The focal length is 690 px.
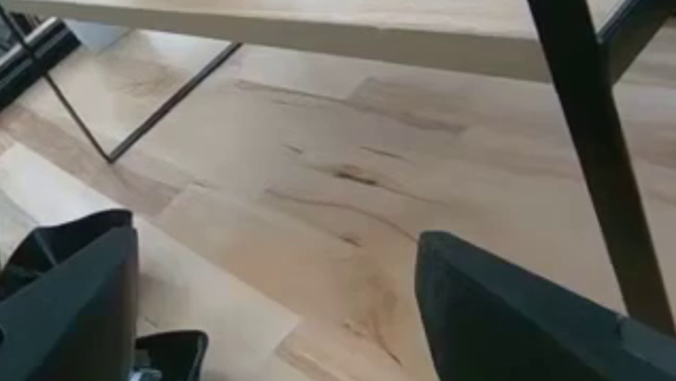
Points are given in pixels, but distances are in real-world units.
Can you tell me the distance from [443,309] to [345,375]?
0.623ft

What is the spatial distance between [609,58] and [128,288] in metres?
0.096

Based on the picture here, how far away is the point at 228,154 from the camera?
0.436 meters

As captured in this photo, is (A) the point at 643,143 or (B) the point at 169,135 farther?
(B) the point at 169,135

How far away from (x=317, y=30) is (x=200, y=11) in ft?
0.193

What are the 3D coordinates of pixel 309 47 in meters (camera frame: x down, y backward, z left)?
(-0.040, -0.195, 0.008)

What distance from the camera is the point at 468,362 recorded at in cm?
9.6

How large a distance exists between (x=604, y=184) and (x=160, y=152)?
1.204 feet

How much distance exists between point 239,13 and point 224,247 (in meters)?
0.182

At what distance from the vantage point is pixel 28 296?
0.251 ft

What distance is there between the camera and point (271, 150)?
421 mm

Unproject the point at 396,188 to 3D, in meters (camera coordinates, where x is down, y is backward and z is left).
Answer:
(-0.002, -0.352, -0.027)

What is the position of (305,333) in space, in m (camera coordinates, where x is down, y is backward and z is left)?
(0.061, -0.307, 0.015)

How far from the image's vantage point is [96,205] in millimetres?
455

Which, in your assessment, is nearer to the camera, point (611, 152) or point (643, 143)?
point (611, 152)

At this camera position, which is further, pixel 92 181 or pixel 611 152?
pixel 92 181

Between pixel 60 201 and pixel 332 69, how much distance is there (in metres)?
0.216

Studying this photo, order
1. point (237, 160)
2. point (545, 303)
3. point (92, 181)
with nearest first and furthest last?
point (545, 303) < point (237, 160) < point (92, 181)

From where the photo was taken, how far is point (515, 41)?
0.145 meters

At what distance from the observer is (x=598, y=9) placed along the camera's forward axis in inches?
5.48

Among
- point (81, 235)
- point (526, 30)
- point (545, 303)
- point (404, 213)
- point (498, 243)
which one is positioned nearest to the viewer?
point (545, 303)

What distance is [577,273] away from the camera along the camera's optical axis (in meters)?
0.281

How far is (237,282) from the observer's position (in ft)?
1.140
